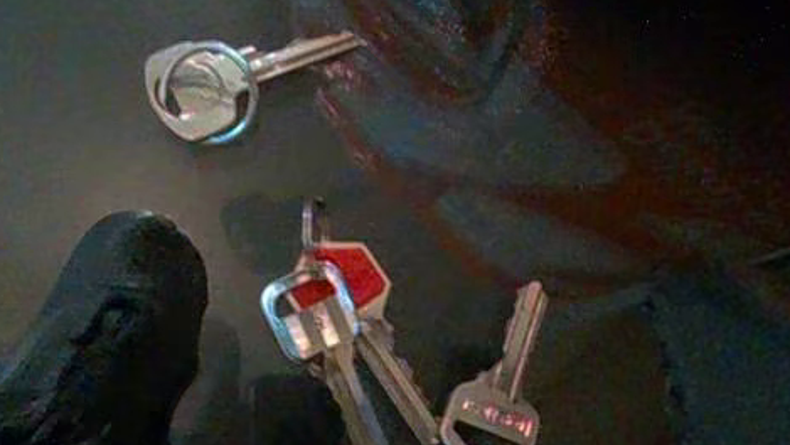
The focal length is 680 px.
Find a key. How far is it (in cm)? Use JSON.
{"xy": [487, 403], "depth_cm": 13.4}
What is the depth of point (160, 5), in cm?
16.0
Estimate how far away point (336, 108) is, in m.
0.158
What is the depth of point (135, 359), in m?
0.072
